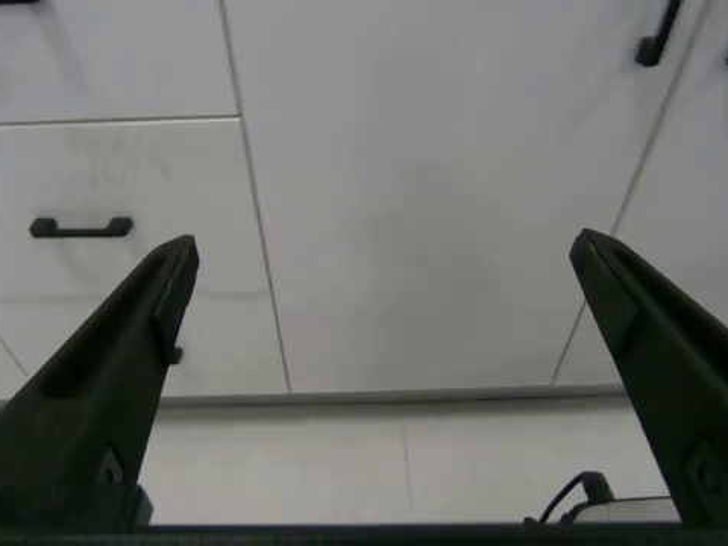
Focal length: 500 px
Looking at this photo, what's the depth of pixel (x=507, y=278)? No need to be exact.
It's roughly 57 centimeters from the lens.

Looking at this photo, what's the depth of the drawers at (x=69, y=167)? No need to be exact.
It's roughly 47 centimeters from the lens.

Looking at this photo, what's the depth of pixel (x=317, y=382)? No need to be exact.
It's roughly 68 centimeters from the lens.

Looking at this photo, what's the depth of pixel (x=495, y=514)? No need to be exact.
It's roughly 69 centimeters from the lens.

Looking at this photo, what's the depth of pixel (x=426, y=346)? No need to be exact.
It's roughly 64 centimeters from the lens.

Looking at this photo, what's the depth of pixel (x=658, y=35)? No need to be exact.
It's roughly 40 centimeters from the lens.

